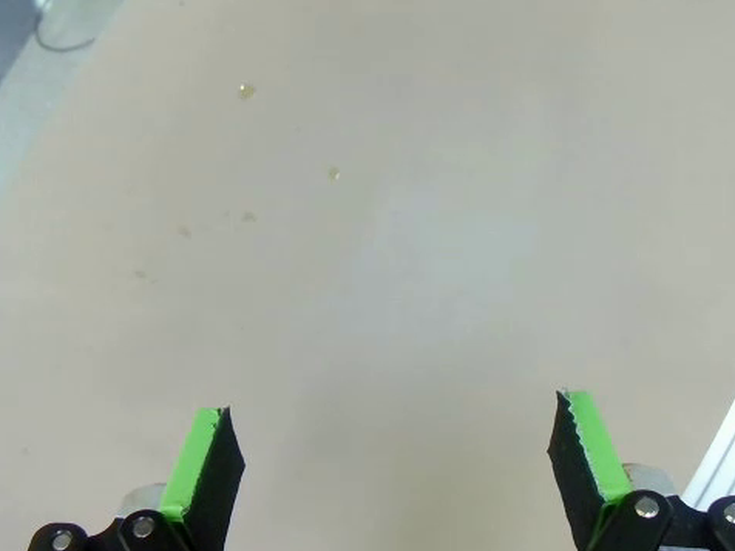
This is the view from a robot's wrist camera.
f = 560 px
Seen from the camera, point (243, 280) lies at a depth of 40.0 cm.
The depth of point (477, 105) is 39.5 cm.
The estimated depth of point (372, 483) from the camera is 38.0 cm.
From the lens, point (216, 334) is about 39.9 cm away.
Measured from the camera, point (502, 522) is 36.9 cm away.
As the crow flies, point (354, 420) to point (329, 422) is 1.8 cm.
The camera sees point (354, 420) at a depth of 38.5 cm.
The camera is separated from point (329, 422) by 38.6 cm.
